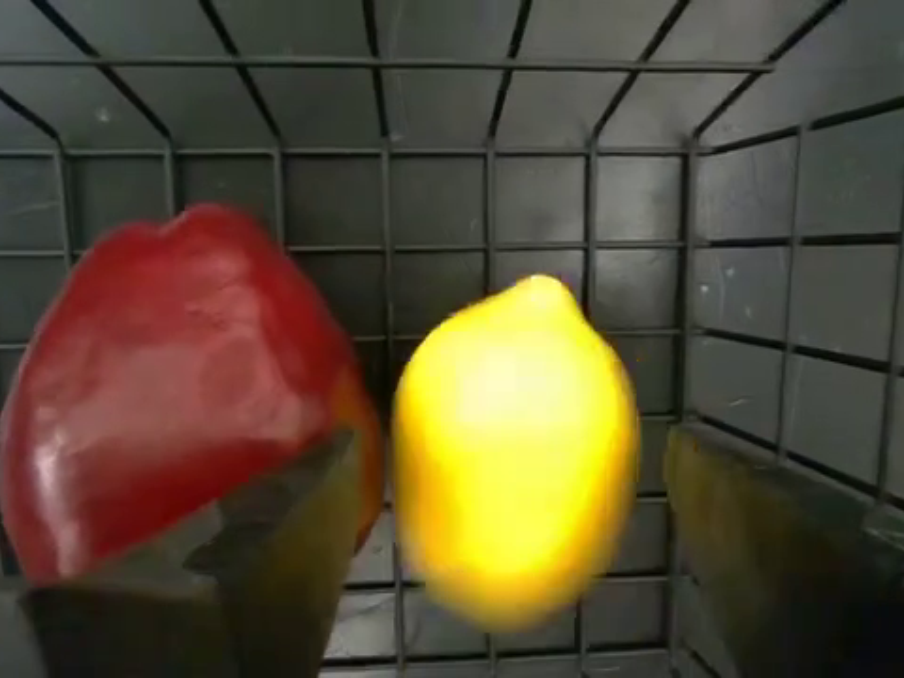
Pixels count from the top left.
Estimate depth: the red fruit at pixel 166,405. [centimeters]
10.2

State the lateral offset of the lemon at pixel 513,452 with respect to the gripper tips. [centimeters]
left: 0.1

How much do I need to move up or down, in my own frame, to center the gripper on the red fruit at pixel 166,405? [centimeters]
up: 1.1

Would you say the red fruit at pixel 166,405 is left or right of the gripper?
left

